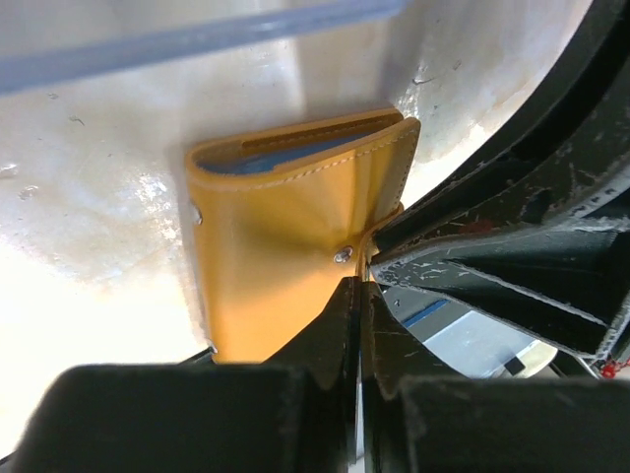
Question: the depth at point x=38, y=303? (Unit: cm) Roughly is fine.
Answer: 13 cm, roughly.

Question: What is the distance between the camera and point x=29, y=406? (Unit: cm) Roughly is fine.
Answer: Estimated at 16 cm.

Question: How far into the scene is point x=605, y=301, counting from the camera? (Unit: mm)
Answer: 107 mm, roughly.

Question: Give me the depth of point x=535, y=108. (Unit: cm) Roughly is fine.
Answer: It's about 11 cm away.

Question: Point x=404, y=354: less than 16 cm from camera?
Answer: yes

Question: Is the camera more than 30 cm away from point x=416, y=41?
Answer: no

